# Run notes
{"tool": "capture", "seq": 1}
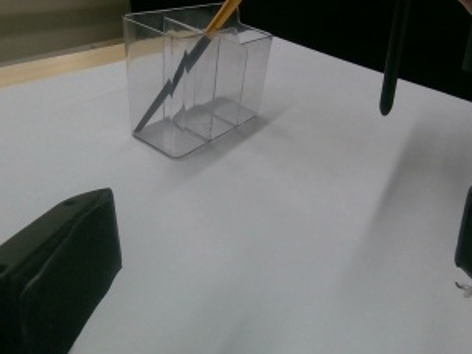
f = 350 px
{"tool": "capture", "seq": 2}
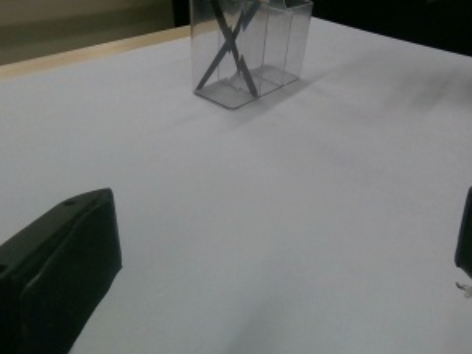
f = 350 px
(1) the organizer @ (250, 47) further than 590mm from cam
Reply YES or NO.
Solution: NO.
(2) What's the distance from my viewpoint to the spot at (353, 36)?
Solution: 575mm.
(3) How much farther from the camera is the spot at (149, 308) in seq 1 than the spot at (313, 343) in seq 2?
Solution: 25mm.
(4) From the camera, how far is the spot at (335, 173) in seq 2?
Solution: 271mm.
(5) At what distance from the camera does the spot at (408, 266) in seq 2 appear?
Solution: 201mm.
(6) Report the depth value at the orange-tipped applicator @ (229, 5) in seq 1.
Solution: 247mm.
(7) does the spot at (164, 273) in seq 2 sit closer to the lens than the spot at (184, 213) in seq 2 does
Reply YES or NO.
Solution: YES.
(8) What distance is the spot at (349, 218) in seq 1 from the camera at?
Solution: 263mm.
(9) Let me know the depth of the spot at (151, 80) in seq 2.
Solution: 388mm.
